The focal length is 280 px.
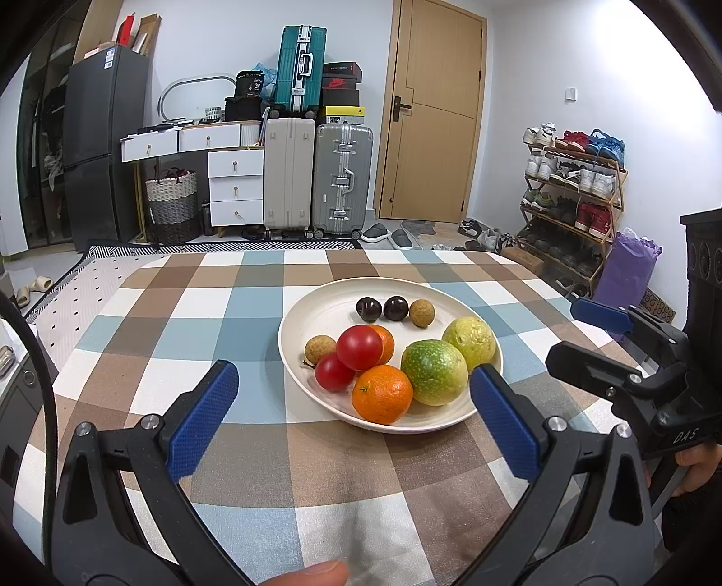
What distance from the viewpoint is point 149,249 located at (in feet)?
5.228

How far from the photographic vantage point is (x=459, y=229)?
2506mm

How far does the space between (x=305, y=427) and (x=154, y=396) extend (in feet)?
0.462

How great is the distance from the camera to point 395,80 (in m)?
1.898

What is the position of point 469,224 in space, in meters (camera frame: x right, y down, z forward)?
(1.106, -0.563, 2.456)

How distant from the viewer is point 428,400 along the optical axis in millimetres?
196

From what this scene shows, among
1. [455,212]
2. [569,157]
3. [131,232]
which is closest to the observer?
[569,157]

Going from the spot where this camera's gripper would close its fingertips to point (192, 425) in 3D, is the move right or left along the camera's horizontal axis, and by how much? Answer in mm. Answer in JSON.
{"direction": "left", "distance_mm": 48}

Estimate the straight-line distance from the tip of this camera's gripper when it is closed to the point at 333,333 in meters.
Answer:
0.159

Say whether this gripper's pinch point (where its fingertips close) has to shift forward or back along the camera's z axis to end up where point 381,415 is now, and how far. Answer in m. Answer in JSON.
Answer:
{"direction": "forward", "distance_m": 0.044}

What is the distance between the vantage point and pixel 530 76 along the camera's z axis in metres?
1.496

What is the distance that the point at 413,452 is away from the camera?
0.583 ft

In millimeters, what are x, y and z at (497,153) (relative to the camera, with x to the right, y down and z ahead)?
(1363, -1231, 2164)

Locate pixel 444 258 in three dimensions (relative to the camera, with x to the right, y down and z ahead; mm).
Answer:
(180, -48, 527)

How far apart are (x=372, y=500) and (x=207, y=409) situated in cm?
13.6

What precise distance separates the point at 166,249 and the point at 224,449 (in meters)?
1.904

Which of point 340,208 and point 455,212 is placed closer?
point 340,208

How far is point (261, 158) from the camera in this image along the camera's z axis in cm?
160.7

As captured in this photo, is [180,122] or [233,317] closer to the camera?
[233,317]

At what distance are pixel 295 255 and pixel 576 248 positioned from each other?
1.834m

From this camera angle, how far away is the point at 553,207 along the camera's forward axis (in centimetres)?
145.9

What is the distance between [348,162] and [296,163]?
33.8 cm

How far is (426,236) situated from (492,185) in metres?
0.932

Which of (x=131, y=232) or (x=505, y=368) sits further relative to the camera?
(x=131, y=232)

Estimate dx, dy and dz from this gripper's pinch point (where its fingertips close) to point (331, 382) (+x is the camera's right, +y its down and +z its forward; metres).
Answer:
(-0.017, 0.044, 0.080)

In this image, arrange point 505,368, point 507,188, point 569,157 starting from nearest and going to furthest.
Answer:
point 505,368, point 569,157, point 507,188

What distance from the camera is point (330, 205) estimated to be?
71.49 inches
